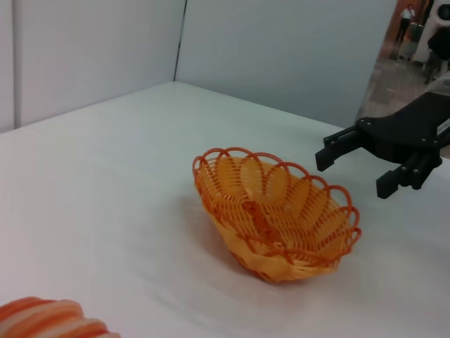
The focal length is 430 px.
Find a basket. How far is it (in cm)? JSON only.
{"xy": [274, 211], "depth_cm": 40.0}
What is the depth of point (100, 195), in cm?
39.8
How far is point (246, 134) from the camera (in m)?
0.631
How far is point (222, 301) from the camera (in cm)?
30.1
